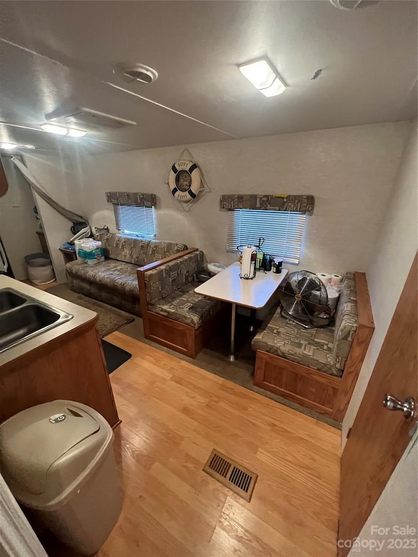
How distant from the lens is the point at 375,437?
0.89 meters

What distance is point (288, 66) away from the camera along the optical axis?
1.01 metres

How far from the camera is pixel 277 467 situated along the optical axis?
1.42 meters

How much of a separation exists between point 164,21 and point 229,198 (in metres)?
1.85

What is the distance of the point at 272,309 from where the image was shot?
97.7 inches

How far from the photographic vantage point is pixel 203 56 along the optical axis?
0.94 metres

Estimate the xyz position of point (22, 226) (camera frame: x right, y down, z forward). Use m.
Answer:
(-3.41, -0.95, 4.07)

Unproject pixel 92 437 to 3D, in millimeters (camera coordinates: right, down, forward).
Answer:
(-473, 647, 904)

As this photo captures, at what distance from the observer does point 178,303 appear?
238 centimetres

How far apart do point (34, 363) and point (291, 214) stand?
2426mm

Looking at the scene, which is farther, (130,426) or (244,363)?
(244,363)

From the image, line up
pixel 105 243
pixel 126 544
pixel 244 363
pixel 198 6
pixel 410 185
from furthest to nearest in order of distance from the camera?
1. pixel 105 243
2. pixel 244 363
3. pixel 410 185
4. pixel 126 544
5. pixel 198 6

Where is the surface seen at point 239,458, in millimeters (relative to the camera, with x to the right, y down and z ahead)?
(199, 1176, 1459)

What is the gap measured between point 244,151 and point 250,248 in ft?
3.70

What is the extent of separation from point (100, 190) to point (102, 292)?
184cm

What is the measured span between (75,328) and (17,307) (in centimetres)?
54

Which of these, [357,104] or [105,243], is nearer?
[357,104]

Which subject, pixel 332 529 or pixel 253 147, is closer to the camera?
pixel 332 529

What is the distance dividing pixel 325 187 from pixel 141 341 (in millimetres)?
2501

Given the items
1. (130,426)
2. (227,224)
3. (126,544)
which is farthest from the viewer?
(227,224)

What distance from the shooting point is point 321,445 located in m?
1.54

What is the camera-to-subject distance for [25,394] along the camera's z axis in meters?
1.08

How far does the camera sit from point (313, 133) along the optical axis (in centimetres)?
205
